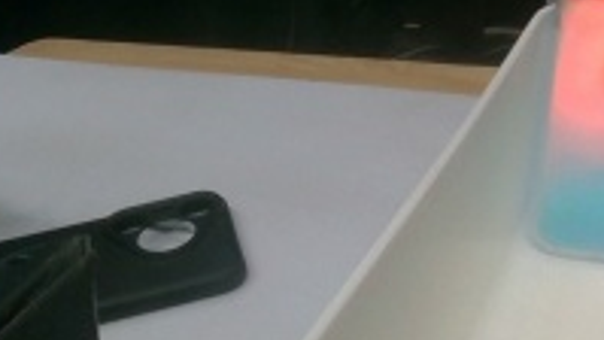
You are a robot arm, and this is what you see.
> Who's closer to the camera, the point at x=226, y=47 or the point at x=599, y=95? Answer in a sentence.
Of the point at x=226, y=47 and the point at x=599, y=95, the one in front from the camera's view is the point at x=599, y=95.
> Now find how far the point at x=207, y=204 is from the tray at x=377, y=268. (in inches) Answer in a sentence.
The point at x=207, y=204 lies at a distance from the tray at x=377, y=268 of about 8.0 inches.
> Please compute the straight-line distance between the point at x=226, y=47 and the point at x=599, y=95. (in inches) Answer in a sentence.
The actual distance between the point at x=226, y=47 and the point at x=599, y=95 is close to 57.6 inches.
